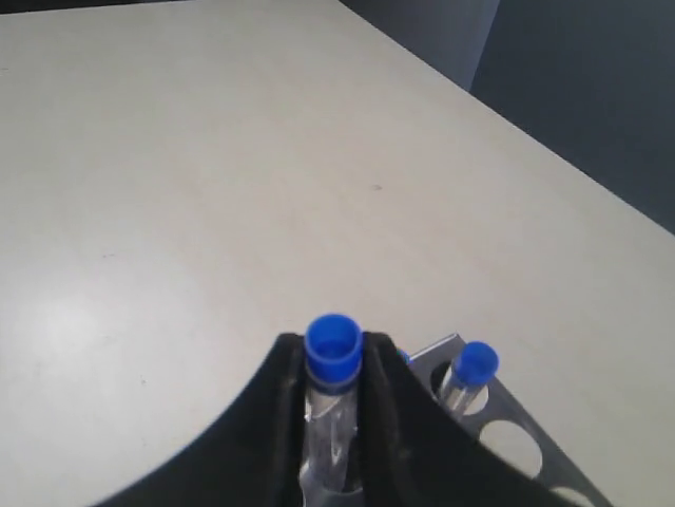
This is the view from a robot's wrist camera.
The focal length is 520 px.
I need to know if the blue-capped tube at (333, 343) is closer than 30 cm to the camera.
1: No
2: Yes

2

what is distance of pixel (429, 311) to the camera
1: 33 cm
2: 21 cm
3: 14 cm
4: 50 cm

1

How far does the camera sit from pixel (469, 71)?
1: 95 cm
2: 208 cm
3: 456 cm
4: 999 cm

1

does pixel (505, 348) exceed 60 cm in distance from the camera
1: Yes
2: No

2

